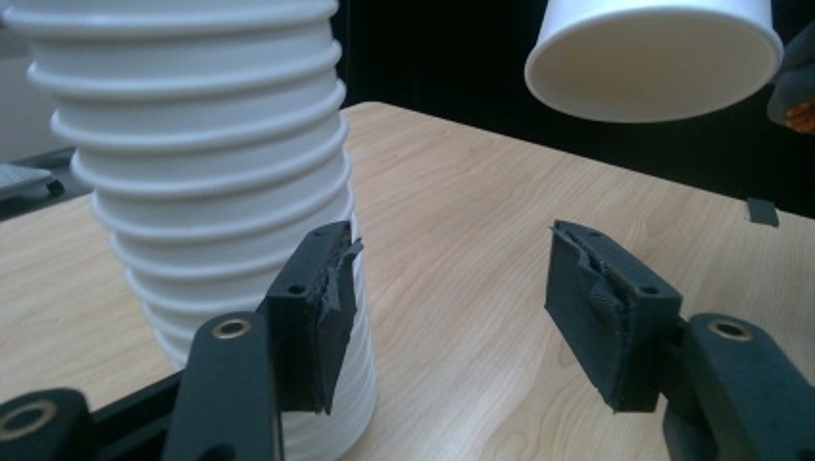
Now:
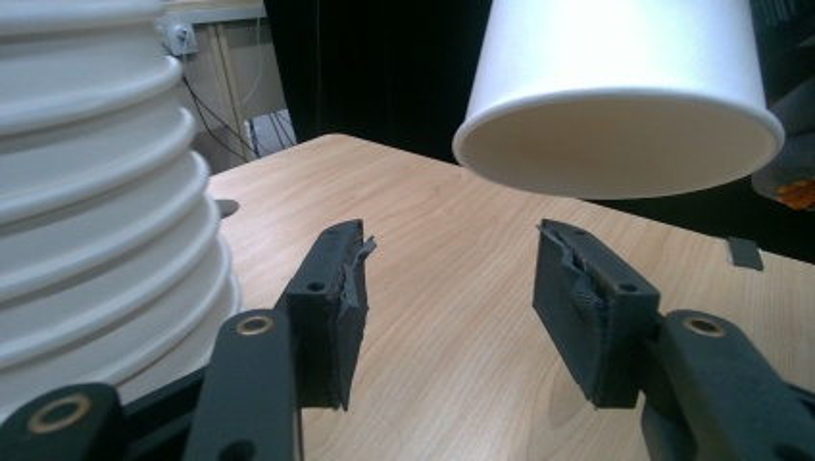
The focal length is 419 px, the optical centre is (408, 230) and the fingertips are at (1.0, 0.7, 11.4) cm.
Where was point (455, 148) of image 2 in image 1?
[522, 76]
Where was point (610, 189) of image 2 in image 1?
[643, 117]
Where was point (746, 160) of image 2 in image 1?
[753, 76]
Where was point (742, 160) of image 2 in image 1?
[750, 76]
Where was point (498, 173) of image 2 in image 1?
[558, 100]
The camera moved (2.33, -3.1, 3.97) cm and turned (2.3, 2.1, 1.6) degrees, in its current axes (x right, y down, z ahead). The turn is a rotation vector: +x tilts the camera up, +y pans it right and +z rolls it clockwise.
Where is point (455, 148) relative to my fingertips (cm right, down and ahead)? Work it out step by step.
In image 1: (522, 76)
Lens distortion: small
Corrected for the turn = (522, 76) rotated by (-2.3, -2.1, -1.6) degrees = (500, 93)
Disparity in y = 93 - 148 = -55 px
Pixels from centre = 93 - 230 = -137 px
Depth = (focal length × move down - pixels from centre × move ahead) / disparity = (419 × (-3.1) - (-137) × 3.97) / (-55) = (-1298.9 - (-543.89)) / (-55) = -755.01 / (-55) = 13.7 cm
Right of the camera = (x - centre x) × depth / focal length = (455 - 408) × 13.7 / 419 = 1.5 cm
Down from the camera = (y - centre y) × depth / focal length = (148 - 230) × 13.7 / 419 = -2.7 cm
Offset = (right, down, depth) - fingertips = (1.5, -2.7, 13.7) - (1.0, 0.7, 11.4) = (0.5, -3.4, 2.3) cm
Would the fingertips close on that exact spot? no
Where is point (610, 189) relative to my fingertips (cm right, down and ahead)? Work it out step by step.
In image 1: (643, 117)
Lens distortion: small
Corrected for the turn = (643, 117) rotated by (-2.3, -2.1, -1.6) degrees = (618, 131)
Disparity in y = 131 - 189 = -58 px
Pixels from centre = 131 - 230 = -99 px
Depth = (focal length × move down - pixels from centre × move ahead) / disparity = (419 × (-3.1) - (-99) × 3.97) / (-58) = (-1298.9 - (-393.03)) / (-58) = -905.87 / (-58) = 15.6 cm
Right of the camera = (x - centre x) × depth / focal length = (610 - 408) × 15.6 / 419 = 7.5 cm
Down from the camera = (y - centre y) × depth / focal length = (189 - 230) × 15.6 / 419 = -1.5 cm
Offset = (right, down, depth) - fingertips = (7.5, -1.5, 15.6) - (1.0, 0.7, 11.4) = (6.5, -2.2, 4.2) cm
Would the fingertips close on that exact spot? no
